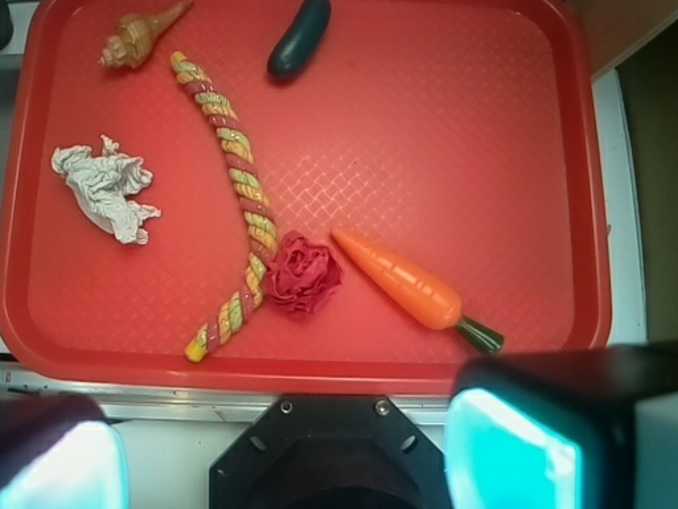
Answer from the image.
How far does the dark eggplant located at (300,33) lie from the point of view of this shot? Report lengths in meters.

0.28

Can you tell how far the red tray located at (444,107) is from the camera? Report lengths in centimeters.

31

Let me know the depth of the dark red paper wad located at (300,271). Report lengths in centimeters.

24

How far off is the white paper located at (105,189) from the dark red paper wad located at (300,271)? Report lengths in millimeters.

125

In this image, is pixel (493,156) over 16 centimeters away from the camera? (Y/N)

Y.

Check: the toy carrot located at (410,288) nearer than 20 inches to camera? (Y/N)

Y.

